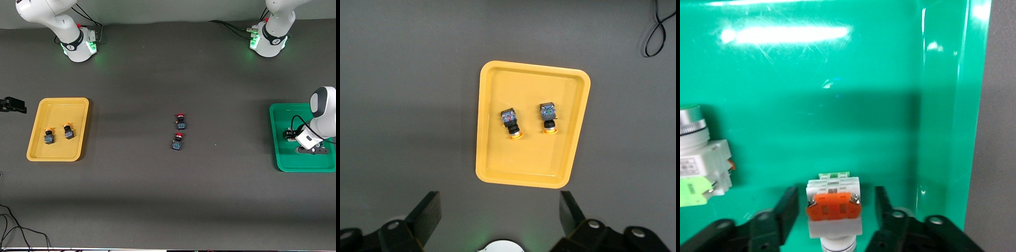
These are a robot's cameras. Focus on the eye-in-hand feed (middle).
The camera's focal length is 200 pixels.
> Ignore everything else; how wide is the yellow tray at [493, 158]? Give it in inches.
roughly 10.4 inches
